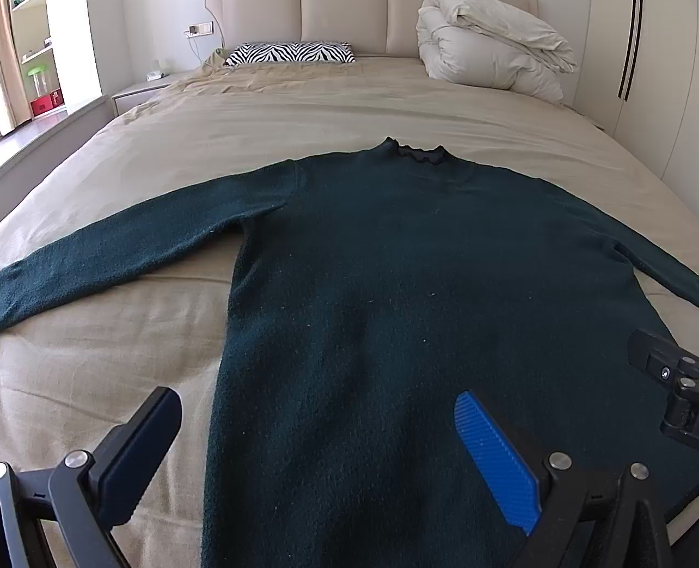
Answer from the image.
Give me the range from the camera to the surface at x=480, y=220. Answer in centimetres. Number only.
34.7

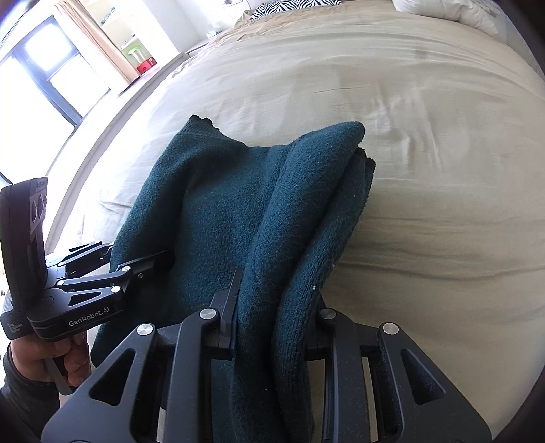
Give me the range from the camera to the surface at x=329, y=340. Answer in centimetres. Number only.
6.5

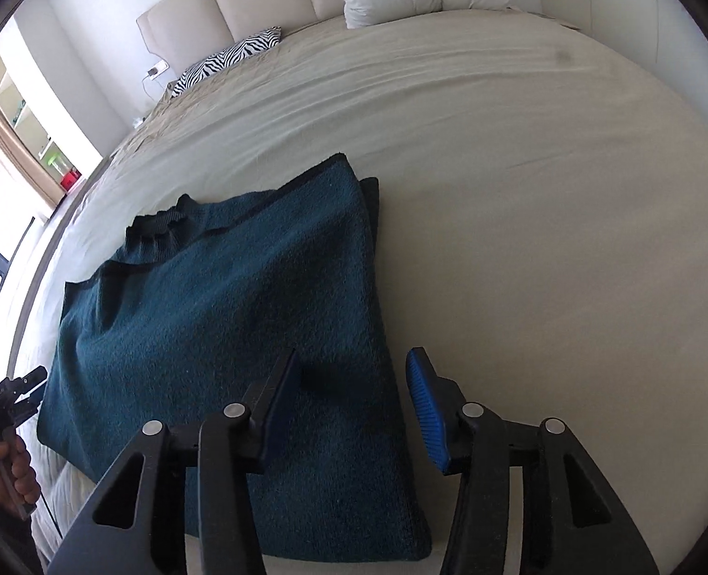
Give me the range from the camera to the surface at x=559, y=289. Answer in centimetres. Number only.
11.6

